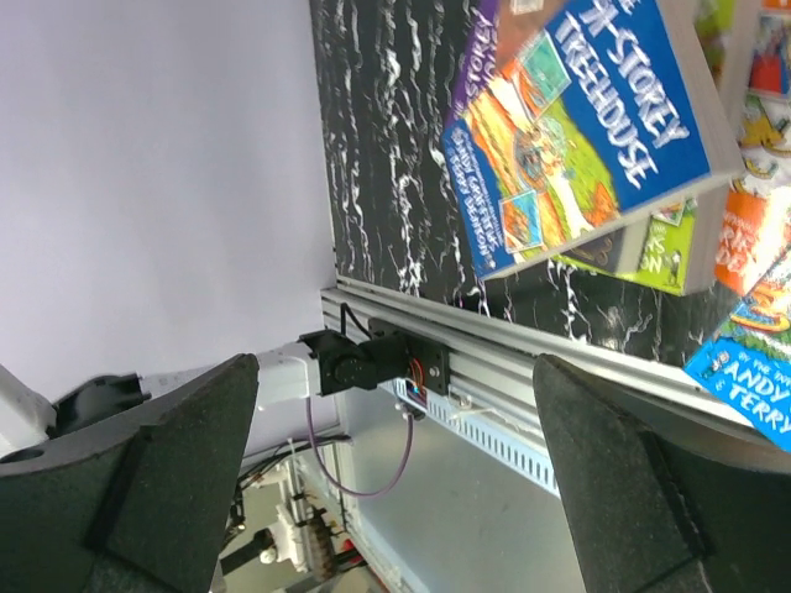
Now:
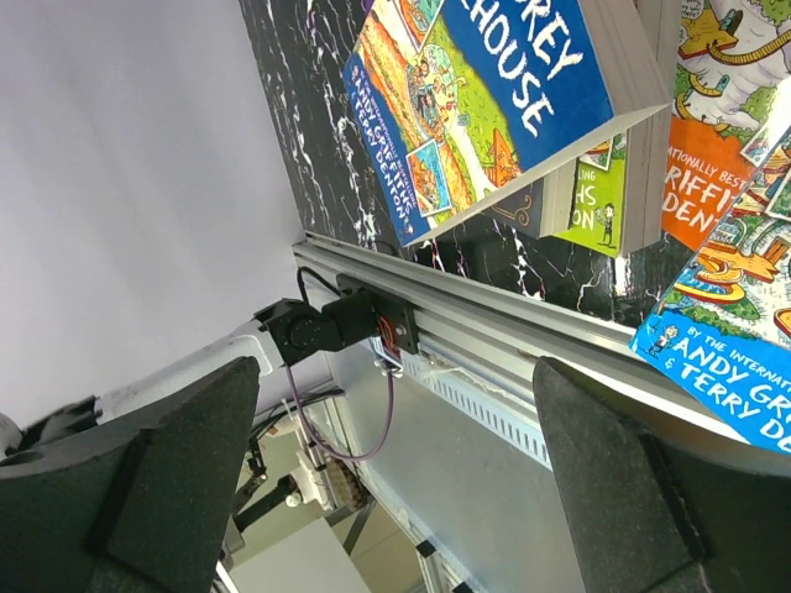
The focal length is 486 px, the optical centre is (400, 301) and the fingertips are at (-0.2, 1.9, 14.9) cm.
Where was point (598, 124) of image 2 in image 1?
[697, 180]
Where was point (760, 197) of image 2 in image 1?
out of view
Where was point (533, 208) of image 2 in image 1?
[613, 250]
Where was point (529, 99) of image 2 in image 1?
[636, 161]
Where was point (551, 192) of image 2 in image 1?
[630, 238]
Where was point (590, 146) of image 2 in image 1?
[669, 204]
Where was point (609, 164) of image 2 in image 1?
[680, 221]
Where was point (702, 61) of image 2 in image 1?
[757, 152]
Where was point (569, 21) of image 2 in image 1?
[679, 109]
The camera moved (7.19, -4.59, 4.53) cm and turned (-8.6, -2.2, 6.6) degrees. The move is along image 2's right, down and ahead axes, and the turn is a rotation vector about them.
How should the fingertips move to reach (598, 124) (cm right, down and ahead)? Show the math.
In image 1: (697, 180)
Lens distortion: small
Corrected for the turn = (697, 180) rotated by (8.6, 2.2, -6.6) degrees = (720, 57)
Parallax in x = 720 − 598 = 122 px
Pixels from centre = 720 − 400 = 320 px
Depth = (focal length × move right − pixels from centre × move ahead) / parallax = (486 × 7.19 − 320 × 4.53) / 122 = (3494.34 − 1449.6) / 122 = 2044.74 / 122 = 16.8 cm
Right of the camera ≈ 6.9 cm
Down from the camera ≈ -6.2 cm
From the fingertips = (right, down, depth) − fingertips = (6.9, -6.2, 16.8) − (-0.2, 1.9, 14.9) = (7.1, -8.1, 1.9) cm
Would the fingertips close on that exact spot? no
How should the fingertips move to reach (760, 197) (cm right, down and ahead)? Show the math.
In image 1: out of view, so can't triangulate
Depth by eye ≈ 17.4 cm
Right of the camera ≈ 13.1 cm
Down from the camera ≈ -3.8 cm
From the fingertips = (right, down, depth) − fingertips = (13.1, -3.8, 17.4) − (-0.2, 1.9, 14.9) = (13.3, -5.7, 2.5) cm
Would the fingertips close on that exact spot? no
